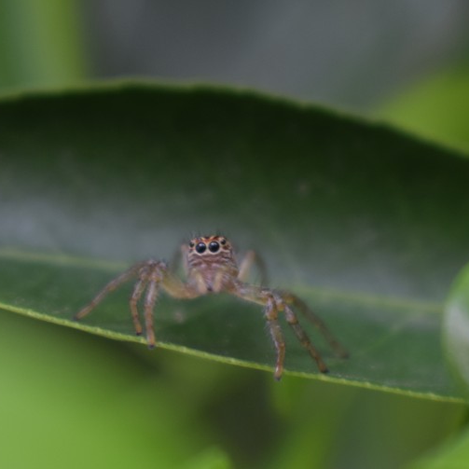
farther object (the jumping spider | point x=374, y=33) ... point x=374, y=33
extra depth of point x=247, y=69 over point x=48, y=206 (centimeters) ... 4
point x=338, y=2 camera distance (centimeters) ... 11
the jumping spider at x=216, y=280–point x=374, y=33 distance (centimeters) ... 3
